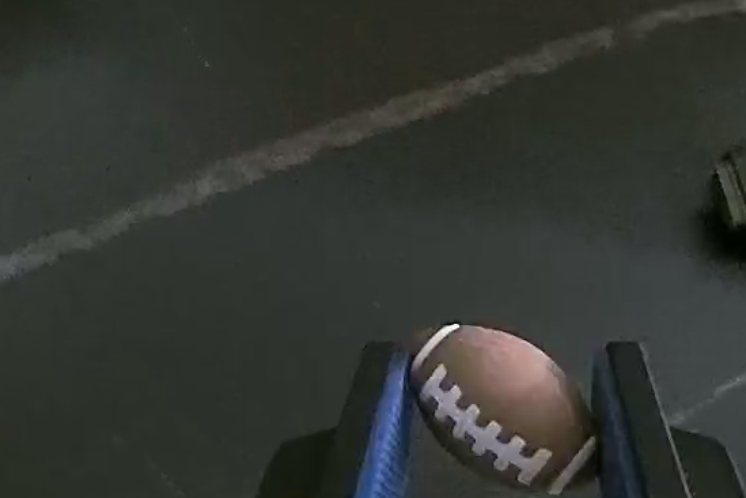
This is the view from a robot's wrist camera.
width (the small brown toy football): 0.019 m
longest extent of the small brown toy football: 0.029 m
